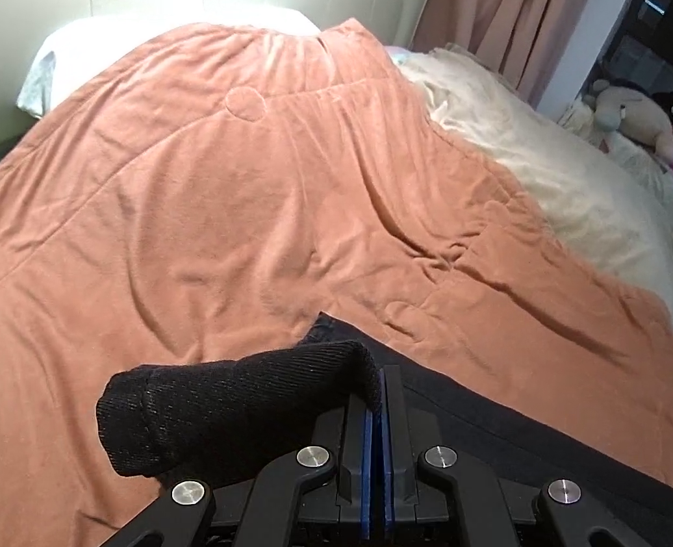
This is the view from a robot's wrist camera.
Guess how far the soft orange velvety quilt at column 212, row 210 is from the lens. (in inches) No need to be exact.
roughly 15in
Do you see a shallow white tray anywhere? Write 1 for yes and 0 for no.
0
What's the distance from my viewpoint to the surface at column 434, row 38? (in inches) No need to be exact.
roughly 46in
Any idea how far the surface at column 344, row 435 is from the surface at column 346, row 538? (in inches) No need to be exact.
roughly 1in
